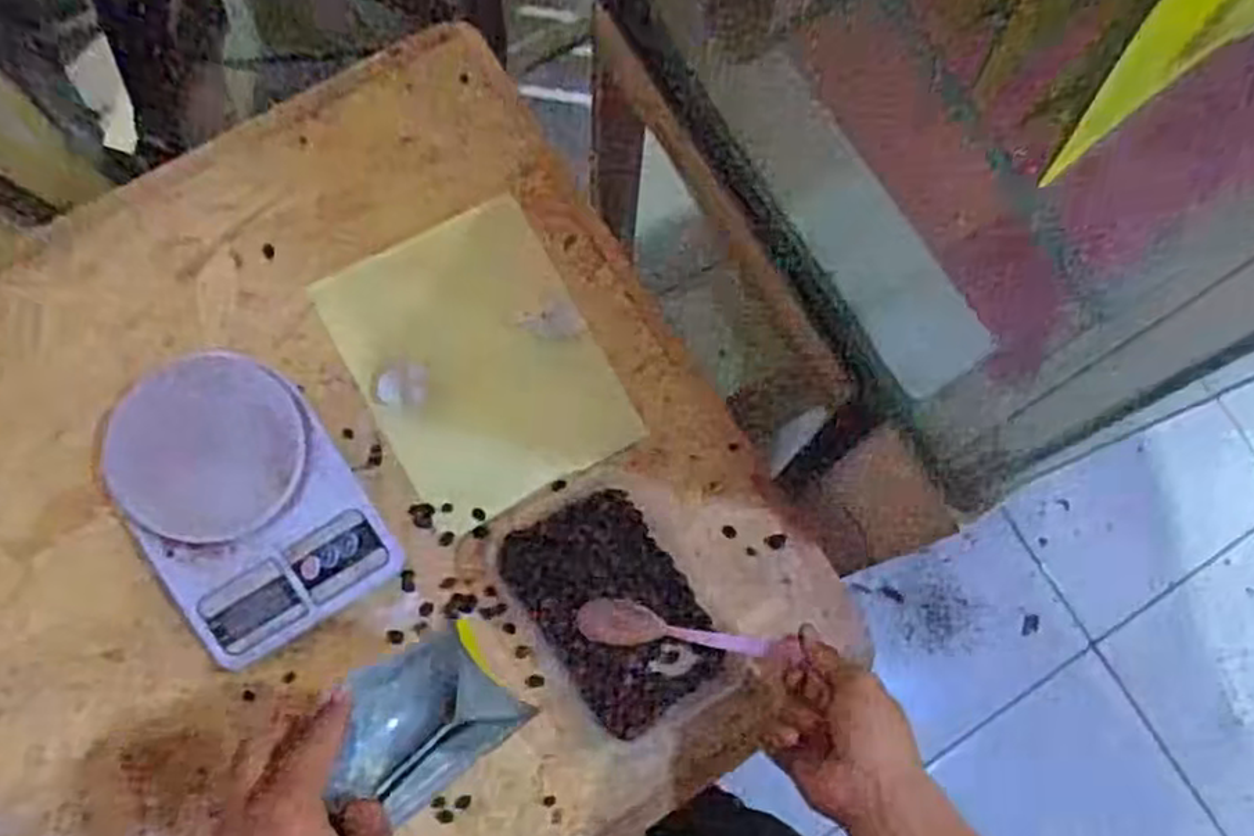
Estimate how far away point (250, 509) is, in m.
0.62
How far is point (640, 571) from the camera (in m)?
0.65
